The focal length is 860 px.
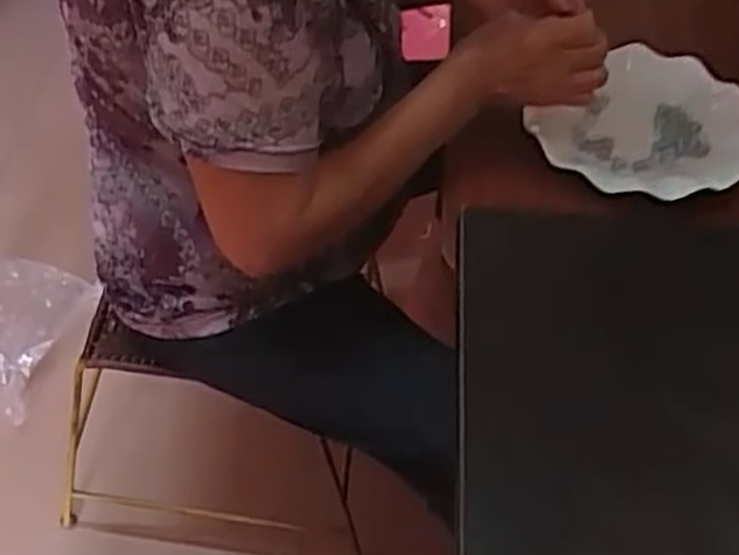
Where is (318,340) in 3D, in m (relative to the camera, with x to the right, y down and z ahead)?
(-0.047, 0.055, 0.735)

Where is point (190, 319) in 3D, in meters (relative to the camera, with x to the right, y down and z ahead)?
(-0.159, 0.037, 0.740)

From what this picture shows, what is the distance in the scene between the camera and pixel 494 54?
27.04 inches

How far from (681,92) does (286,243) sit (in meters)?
0.39

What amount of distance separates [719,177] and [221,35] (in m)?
0.41

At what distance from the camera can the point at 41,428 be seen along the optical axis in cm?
116.1

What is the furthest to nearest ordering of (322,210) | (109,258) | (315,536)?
(315,536)
(109,258)
(322,210)

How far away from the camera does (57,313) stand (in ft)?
3.93

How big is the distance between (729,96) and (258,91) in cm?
42.7

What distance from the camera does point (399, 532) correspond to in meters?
1.02

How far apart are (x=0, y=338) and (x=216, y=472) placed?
34.3 cm

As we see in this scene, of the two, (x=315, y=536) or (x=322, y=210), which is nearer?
(x=322, y=210)

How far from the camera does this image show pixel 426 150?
69.9 cm

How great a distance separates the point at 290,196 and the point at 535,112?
0.822ft

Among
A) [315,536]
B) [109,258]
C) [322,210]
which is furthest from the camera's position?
[315,536]

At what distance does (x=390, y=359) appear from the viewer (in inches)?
28.24

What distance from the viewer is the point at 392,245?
1.25 m

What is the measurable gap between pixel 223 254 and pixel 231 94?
6.10 inches

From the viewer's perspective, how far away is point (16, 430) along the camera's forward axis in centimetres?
118.2

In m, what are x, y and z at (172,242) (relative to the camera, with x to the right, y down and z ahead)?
(-0.168, -0.029, 0.709)

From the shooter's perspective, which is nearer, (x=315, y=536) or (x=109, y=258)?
(x=109, y=258)

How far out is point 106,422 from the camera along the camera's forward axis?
1.09 meters
